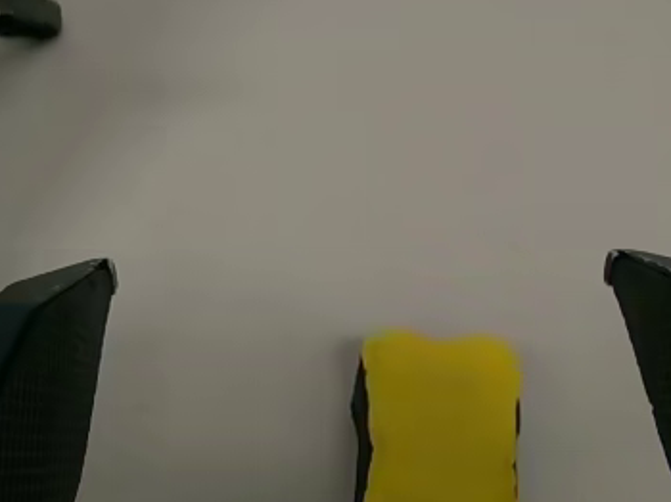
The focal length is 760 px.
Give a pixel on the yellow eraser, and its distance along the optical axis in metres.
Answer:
(438, 497), 0.160 metres

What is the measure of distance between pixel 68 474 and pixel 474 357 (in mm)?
110

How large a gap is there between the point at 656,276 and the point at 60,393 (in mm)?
70

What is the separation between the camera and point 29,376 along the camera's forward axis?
71mm

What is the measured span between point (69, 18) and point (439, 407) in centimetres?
15.2

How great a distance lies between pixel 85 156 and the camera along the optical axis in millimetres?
202

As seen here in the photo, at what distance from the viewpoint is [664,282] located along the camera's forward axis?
0.301ft

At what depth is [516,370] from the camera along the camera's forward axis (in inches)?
6.83

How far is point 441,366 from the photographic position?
174 millimetres

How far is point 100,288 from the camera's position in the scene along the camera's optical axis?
0.097 meters

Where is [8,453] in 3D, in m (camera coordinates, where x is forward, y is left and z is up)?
(0.066, 0.029, -0.018)

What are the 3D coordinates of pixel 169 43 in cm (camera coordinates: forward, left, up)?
(21.9, 4.9, 6.2)

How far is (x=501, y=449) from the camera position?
0.165m

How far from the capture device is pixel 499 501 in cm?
16.0

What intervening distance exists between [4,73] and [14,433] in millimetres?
169
